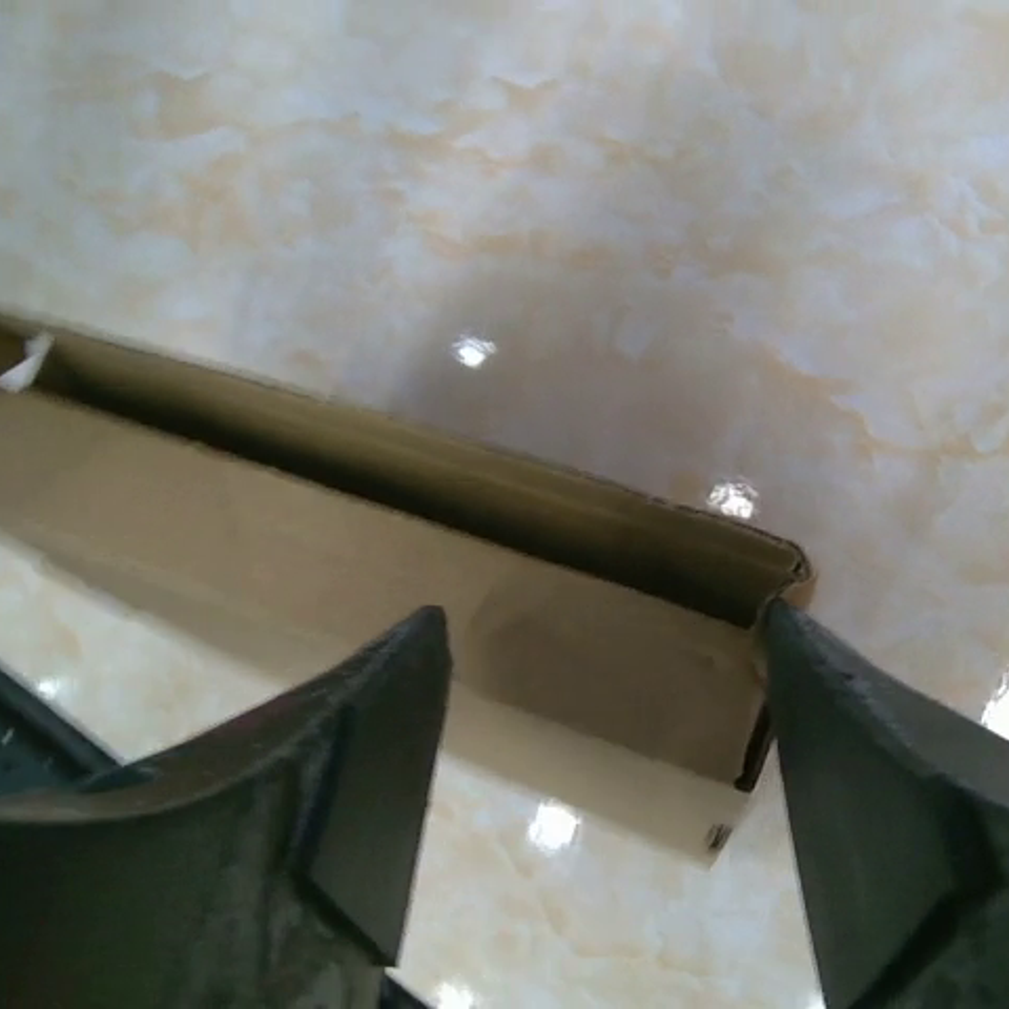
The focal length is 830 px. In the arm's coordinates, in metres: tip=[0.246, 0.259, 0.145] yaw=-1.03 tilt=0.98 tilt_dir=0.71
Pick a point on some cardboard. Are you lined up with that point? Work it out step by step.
Cardboard: at (272, 520)
Going straight down, the gripper lands at: (616, 621)
Error right in the picture ≈ -0.073 m
Error up in the picture ≈ 0.020 m
Picture right, in the arm's axes = (cos(yaw), sin(yaw)) = (cos(-1.03), sin(-1.03)) = (0.515, -0.857)
Picture up, in the arm's axes = (-sin(yaw), cos(yaw)) = (0.857, 0.515)
Move = error right × picture right + error up × picture up = -0.073 × (0.515, -0.857) + 0.020 × (0.857, 0.515) = (-0.020, 0.073) m
New position = tip + move = (0.246, 0.259) + (-0.020, 0.073) = (0.226, 0.332) m
Distance to move = √((-0.020)² + 0.073²) = 0.076 m
Lined up (within 0.02 m)? 0.076 ≥ 0.02, so no
